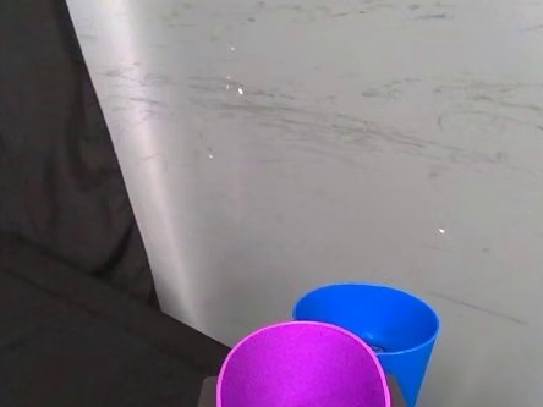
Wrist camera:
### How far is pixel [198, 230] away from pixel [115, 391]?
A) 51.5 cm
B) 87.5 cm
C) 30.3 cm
A)

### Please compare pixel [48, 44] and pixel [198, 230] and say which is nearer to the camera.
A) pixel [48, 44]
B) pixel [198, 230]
A)

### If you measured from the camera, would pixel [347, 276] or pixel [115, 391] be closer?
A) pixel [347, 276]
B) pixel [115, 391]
B)

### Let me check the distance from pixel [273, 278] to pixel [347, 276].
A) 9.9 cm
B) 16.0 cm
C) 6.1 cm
B)

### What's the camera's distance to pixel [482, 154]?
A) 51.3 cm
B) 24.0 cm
A)

